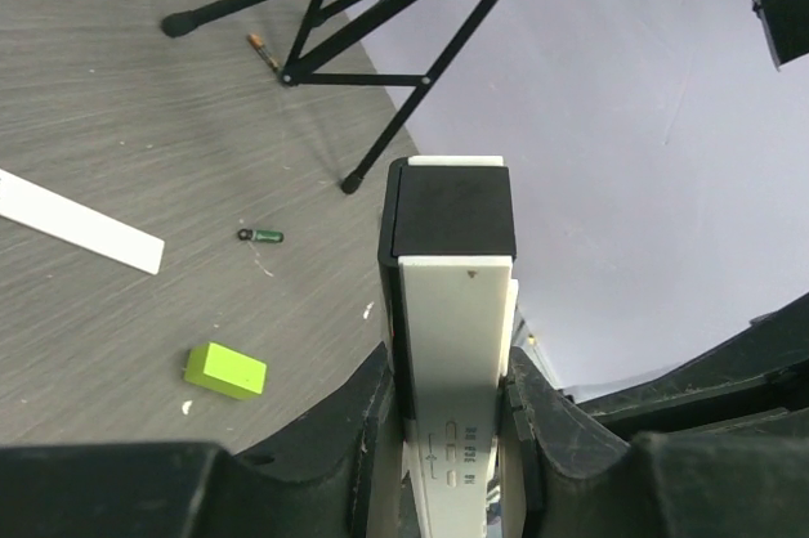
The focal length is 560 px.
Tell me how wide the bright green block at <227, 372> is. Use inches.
roughly 1.2 in
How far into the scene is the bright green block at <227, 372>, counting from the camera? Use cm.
Depth: 39.8 cm.
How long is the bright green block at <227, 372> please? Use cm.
My estimate is 5.6 cm.
